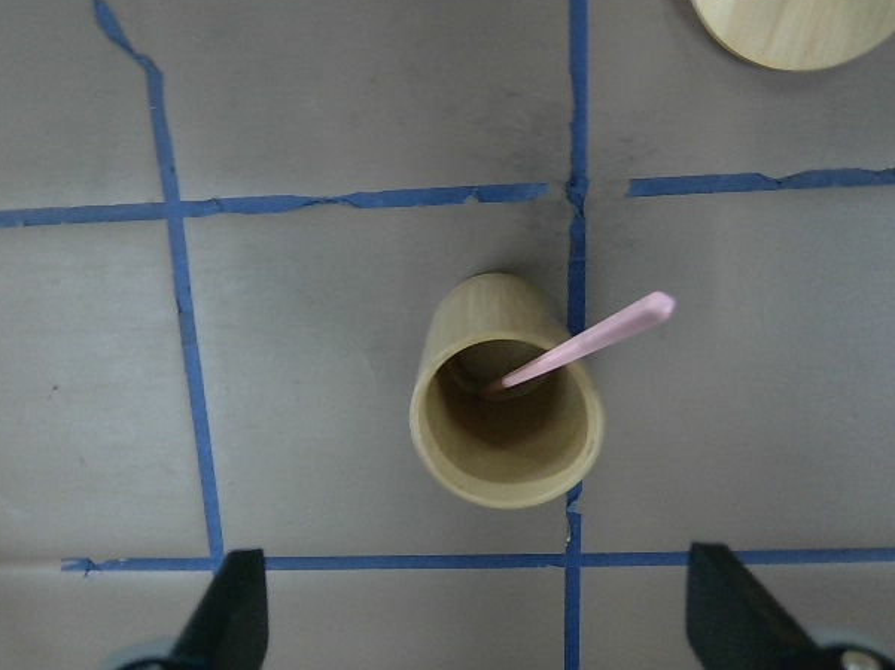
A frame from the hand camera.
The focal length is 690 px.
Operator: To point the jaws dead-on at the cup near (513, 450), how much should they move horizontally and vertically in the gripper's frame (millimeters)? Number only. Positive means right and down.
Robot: [+34, +29]
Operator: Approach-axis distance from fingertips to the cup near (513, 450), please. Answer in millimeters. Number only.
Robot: 187
